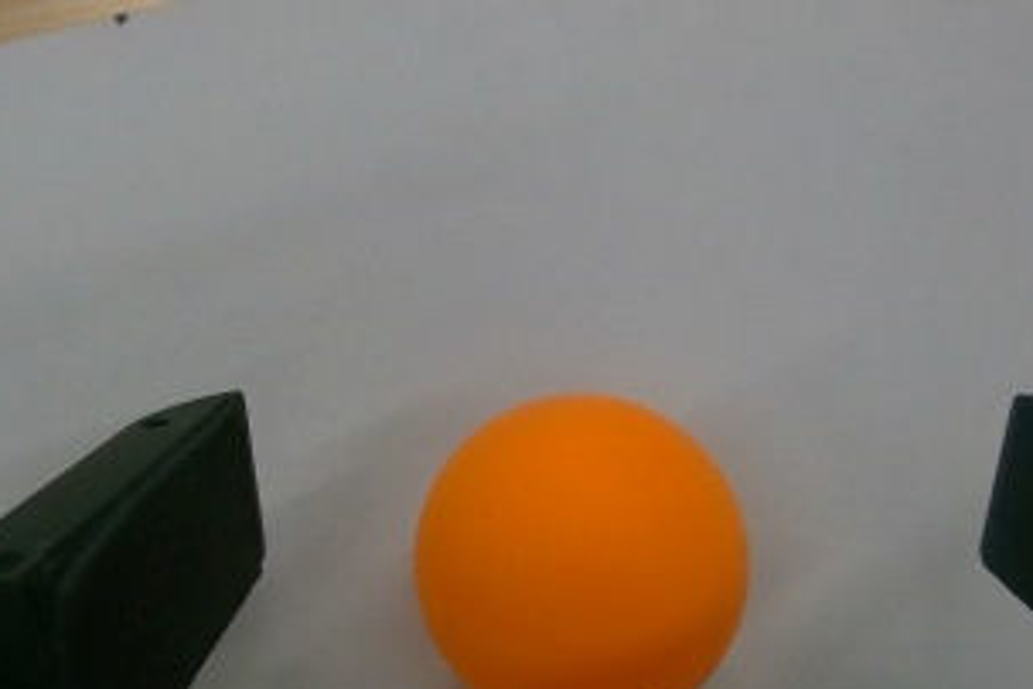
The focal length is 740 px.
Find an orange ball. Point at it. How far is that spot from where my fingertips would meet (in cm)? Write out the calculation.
Where the fingertips would meet: pixel (608, 422), depth: about 11.2 cm
Orange ball: pixel (581, 564), depth: about 7.7 cm
Ahead = object depth - fingertip depth = 7.7 - 11.2 = -3.5 cm
Right of the fingertips: about -0.6 cm
Down from the fingertips: about 1.4 cm
Total distance = sqrt(ahead^2 + right^2 + down^2) = sqrt((-3.5)^2 + (-0.6)^2 + 1.4^2) = 3.8 cm
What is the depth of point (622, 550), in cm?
7.8
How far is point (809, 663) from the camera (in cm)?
11.0
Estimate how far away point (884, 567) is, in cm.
11.9
